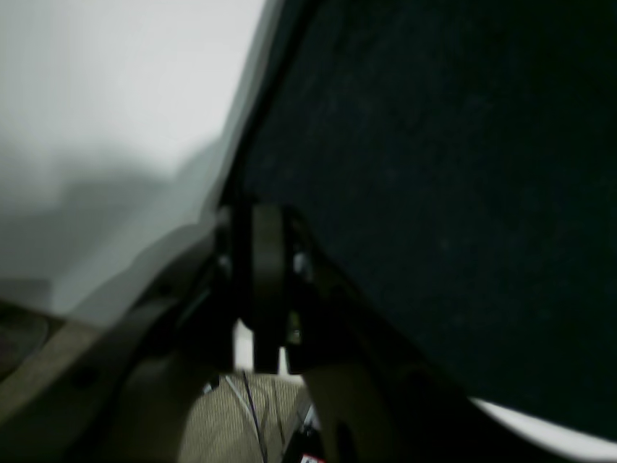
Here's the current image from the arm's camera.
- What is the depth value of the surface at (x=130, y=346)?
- 0.064m
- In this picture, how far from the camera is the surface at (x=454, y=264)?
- 0.163m
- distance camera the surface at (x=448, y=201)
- 0.160m
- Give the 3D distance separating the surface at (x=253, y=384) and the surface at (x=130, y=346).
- 0.877m
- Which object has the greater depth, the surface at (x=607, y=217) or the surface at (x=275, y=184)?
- the surface at (x=607, y=217)
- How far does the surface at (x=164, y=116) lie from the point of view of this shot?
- 0.133m
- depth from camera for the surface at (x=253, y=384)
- 0.873m
